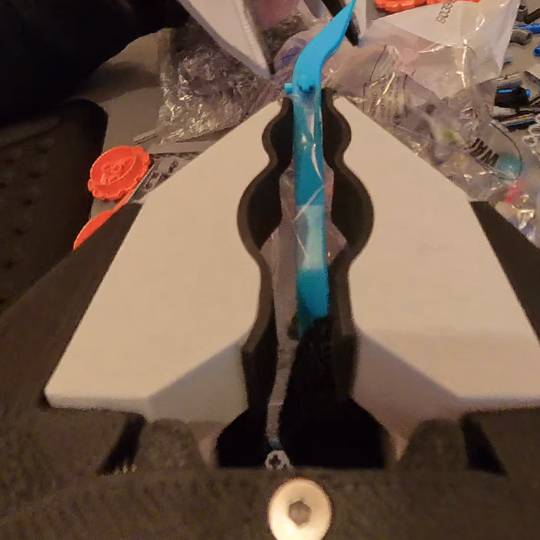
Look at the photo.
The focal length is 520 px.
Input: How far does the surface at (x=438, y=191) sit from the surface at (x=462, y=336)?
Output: ~0.032 m
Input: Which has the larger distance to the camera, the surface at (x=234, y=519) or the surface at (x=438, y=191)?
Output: The surface at (x=438, y=191)
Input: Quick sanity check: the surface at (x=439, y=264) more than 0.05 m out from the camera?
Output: Yes
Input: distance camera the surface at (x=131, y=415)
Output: ~0.069 m
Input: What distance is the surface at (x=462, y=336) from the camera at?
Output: ~0.073 m
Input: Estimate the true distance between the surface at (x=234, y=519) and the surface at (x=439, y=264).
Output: ~0.046 m
